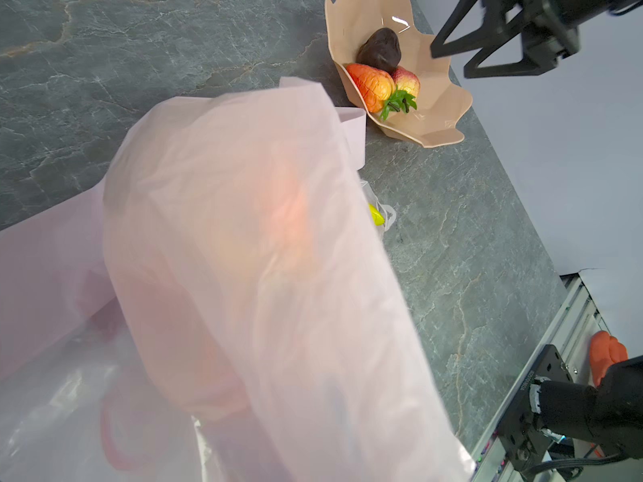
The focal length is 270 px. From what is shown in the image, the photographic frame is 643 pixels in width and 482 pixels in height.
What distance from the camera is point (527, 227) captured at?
21.15 inches

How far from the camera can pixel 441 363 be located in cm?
34.2

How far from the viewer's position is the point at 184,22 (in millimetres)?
297

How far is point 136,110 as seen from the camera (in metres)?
0.25

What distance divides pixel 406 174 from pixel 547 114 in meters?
0.33

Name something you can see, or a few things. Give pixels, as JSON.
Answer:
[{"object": "pink bag", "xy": [258, 250]}]

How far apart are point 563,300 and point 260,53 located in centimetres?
65.7

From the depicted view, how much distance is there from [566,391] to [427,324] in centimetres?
20.4

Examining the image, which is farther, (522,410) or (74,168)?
(522,410)

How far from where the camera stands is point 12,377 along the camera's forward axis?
0.17 meters

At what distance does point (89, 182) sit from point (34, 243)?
56mm

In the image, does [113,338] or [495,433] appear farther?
[495,433]

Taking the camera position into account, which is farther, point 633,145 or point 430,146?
point 633,145

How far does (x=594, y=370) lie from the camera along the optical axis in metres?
0.50

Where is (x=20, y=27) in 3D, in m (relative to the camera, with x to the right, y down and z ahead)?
(-0.256, -0.170, 0.221)

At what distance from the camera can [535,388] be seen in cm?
39.2

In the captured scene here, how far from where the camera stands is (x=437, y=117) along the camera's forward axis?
0.43 m

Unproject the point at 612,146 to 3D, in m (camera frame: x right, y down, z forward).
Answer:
(0.497, -0.152, 0.474)
